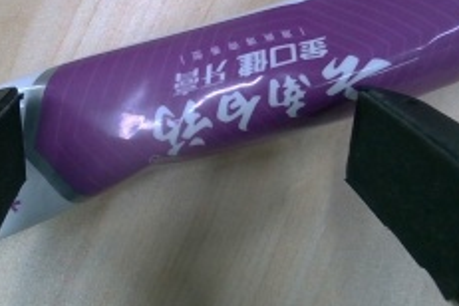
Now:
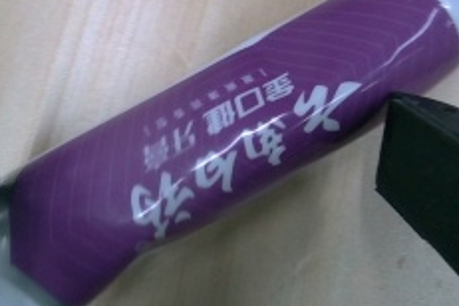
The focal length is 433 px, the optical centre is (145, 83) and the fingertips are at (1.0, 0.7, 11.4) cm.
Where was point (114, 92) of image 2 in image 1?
[147, 9]
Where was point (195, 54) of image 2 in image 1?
out of view
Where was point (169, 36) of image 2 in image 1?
out of view
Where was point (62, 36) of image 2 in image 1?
out of view
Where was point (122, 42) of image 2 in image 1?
out of view
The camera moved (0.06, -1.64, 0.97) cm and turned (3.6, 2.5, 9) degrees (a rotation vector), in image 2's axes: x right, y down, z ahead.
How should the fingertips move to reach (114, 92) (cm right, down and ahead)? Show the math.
In image 1: (147, 9)
Lens distortion: small
Without the rotation = (147, 9) rotated by (-3.6, -2.5, -9) degrees = (119, 39)
Disparity in y = 39 - 92 = -53 px
Pixels from centre = 39 - 83 = -44 px
Depth = (focal length * move down - pixels from centre * move ahead) / disparity = (433 * (-1.64) - (-44) * 0.97) / (-53) = (-710.12 - (-42.68)) / (-53) = -667.44 / (-53) = 12.6 cm
Right of the camera = (x - centre x) * depth / focal length = (114 - 145) * 12.6 / 433 = -0.9 cm
Down from the camera = (y - centre y) * depth / focal length = (92 - 83) * 12.6 / 433 = 0.3 cm
From the fingertips = (right, down, depth) - fingertips = (-0.9, 0.3, 12.6) - (1.0, 0.7, 11.4) = (-1.9, -0.4, 1.2) cm
Would closing now pinch that exact spot? maybe
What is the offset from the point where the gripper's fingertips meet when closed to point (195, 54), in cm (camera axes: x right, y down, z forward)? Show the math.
In image 1: out of view, so can't triangulate
Estimated depth ~ 12.6 cm
Right of the camera = (x - centre x) * depth / focal length = (195 - 145) * 12.6 / 433 = 1.5 cm
Down from the camera = (y - centre y) * depth / focal length = (54 - 83) * 12.6 / 433 = -0.8 cm
From the fingertips = (right, down, depth) - fingertips = (1.5, -0.8, 12.6) - (1.0, 0.7, 11.4) = (0.5, -1.5, 1.2) cm
Would closing now pinch that exact spot? no
